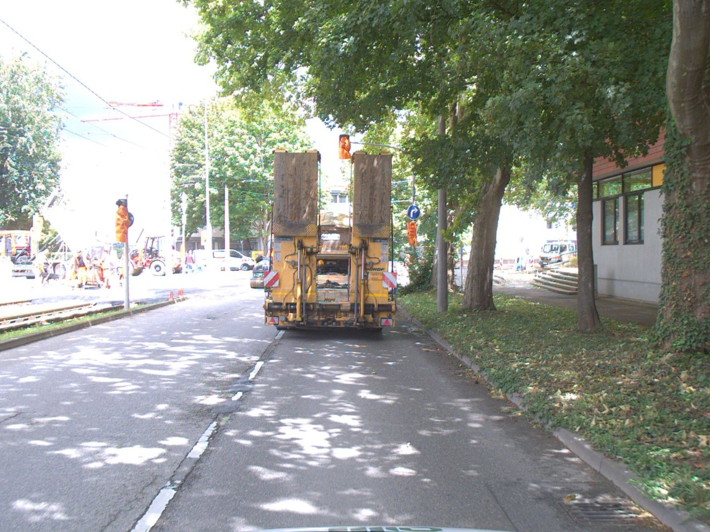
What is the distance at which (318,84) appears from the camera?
10782 millimetres

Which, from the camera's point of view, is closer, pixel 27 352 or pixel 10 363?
pixel 10 363

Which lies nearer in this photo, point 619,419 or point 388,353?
point 619,419

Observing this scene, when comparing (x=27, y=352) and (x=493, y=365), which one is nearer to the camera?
(x=493, y=365)

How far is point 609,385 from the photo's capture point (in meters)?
7.15

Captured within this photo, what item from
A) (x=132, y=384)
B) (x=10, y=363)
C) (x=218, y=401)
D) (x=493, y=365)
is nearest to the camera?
(x=218, y=401)

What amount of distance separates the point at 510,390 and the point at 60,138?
67.2 meters

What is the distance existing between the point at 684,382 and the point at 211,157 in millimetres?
55950

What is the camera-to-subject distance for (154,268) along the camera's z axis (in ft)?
158

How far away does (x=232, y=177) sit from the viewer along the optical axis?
5906cm

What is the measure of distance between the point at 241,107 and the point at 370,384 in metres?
19.6

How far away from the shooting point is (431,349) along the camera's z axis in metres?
12.7

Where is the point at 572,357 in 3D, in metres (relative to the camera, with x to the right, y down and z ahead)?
(2.73, 1.10, 9.02)

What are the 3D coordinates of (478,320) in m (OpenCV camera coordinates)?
(2.59, 1.09, 15.08)

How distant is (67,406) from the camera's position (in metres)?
7.30

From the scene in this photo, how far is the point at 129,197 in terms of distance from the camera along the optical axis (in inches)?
811

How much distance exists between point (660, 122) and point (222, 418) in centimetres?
586

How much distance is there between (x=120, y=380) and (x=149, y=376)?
44 cm

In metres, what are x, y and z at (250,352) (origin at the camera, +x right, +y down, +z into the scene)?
(-1.73, 1.36, 11.84)

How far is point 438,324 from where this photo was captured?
49.8ft

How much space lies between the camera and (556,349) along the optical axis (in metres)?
10.1

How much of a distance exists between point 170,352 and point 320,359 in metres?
2.54

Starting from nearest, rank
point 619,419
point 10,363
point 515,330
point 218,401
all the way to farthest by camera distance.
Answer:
1. point 619,419
2. point 218,401
3. point 10,363
4. point 515,330
